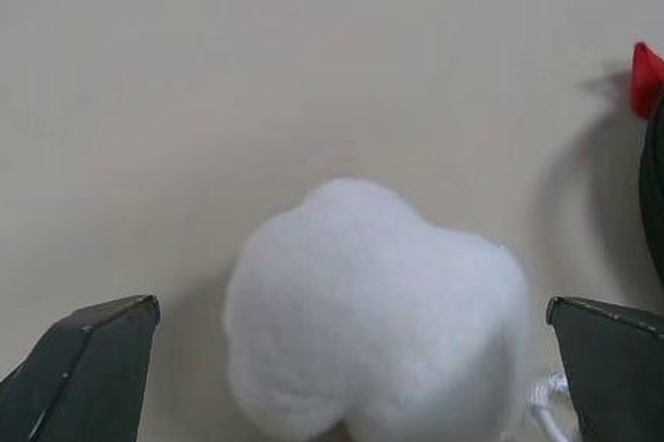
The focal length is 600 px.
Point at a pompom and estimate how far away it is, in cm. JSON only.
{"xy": [374, 324], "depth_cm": 10.2}
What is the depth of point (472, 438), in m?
0.107
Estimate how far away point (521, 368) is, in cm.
11.5
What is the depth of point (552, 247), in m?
0.162
